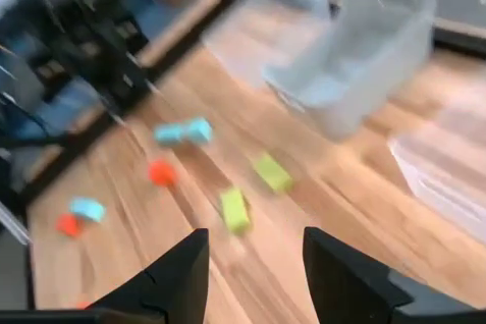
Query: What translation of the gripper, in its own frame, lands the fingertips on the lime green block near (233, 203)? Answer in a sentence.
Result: The TCP reaches the lime green block near (233, 203) after a tool-frame translation of 0.6 cm to the left, 13.2 cm down and 32.8 cm forward.
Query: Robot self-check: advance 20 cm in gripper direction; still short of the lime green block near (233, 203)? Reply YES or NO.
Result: YES.
